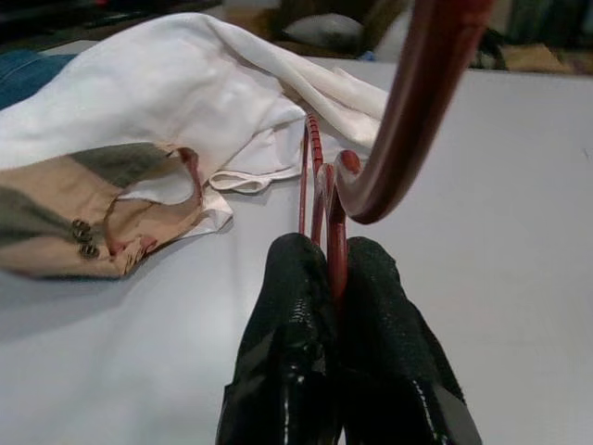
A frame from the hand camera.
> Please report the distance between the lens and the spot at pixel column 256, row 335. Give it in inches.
Approx. 2.5in.
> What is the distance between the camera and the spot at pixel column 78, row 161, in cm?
Approx. 24.7cm.
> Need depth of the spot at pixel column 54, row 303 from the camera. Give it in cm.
Approx. 22.4cm.
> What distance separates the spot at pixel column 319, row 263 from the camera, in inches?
Approx. 3.1in.
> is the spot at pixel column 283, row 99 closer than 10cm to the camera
No.
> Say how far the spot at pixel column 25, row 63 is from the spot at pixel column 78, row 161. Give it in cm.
Approx. 19.7cm.
